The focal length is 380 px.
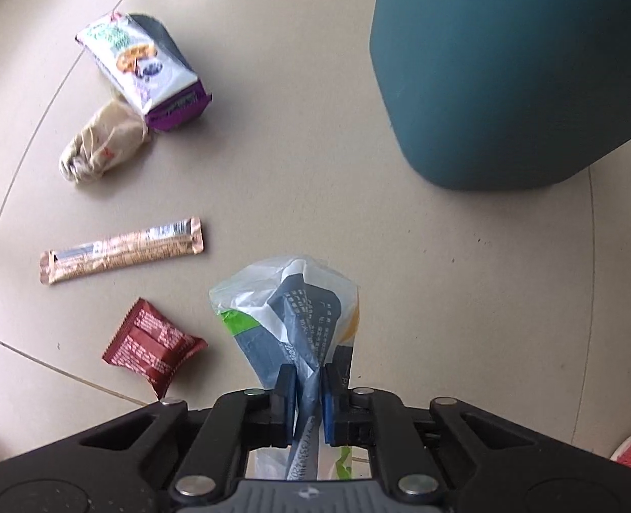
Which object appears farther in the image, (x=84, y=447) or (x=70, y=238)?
(x=70, y=238)

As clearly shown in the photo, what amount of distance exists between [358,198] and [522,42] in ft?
0.61

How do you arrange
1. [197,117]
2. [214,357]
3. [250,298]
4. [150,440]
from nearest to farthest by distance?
[150,440]
[250,298]
[214,357]
[197,117]

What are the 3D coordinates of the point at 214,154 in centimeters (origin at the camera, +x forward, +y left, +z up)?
(31.3, 8.7, 8.9)

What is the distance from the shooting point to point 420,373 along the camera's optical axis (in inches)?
10.86

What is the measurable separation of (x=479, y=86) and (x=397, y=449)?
0.20m

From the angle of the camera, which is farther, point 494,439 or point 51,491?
point 494,439

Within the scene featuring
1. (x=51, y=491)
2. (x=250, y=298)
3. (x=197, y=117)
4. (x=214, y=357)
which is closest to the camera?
(x=51, y=491)

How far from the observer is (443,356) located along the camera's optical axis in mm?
280

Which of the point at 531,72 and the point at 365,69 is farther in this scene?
the point at 365,69

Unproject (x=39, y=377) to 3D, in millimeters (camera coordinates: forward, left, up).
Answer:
(255, 241, -102)

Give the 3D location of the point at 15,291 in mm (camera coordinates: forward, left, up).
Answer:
(272, 279, -28)

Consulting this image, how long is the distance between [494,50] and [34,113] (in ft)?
1.47

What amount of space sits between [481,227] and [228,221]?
0.21m

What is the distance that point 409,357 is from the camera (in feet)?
0.92

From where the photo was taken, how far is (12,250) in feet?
0.93

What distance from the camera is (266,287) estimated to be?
141mm

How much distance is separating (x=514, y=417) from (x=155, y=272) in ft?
1.05

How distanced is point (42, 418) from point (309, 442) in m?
0.28

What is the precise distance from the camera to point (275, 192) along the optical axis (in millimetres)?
307

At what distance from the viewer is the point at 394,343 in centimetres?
28.1

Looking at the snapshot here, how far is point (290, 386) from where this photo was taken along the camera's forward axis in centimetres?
11.3

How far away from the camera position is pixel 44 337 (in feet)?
0.87
